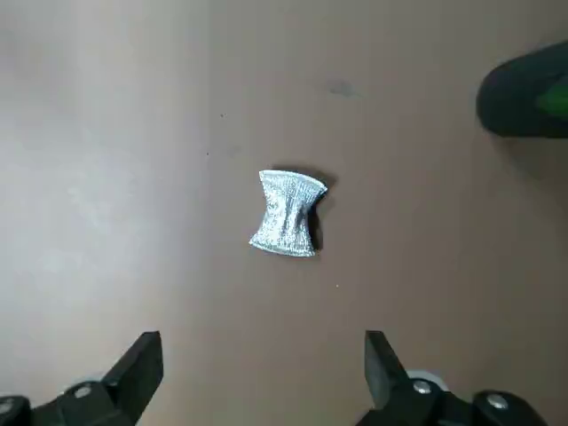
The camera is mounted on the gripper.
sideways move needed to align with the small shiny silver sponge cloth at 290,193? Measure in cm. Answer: 1.5 cm to the right.
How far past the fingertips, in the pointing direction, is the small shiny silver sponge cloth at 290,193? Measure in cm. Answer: 31.9 cm.
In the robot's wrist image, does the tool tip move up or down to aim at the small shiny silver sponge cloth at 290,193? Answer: Up.
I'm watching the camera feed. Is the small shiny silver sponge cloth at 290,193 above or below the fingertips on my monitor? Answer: Above.
